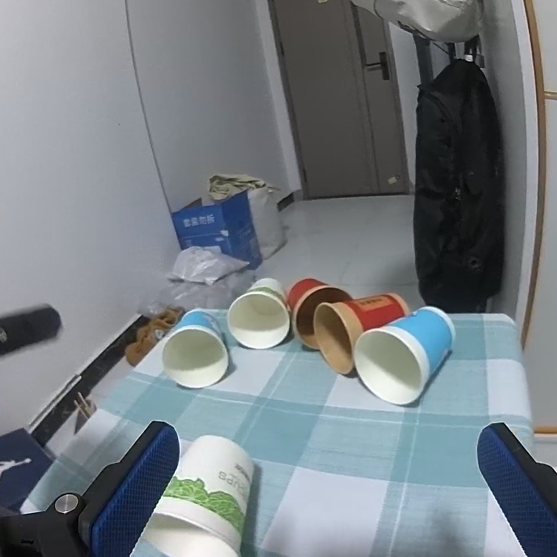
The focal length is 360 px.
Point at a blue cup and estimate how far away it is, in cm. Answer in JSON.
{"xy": [396, 359], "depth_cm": 30.6}
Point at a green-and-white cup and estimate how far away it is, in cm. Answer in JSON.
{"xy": [197, 524], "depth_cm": 16.9}
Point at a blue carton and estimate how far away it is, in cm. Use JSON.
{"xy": [222, 225], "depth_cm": 144.2}
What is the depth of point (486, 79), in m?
0.446
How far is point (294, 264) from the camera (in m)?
1.698
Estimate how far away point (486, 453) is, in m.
0.098
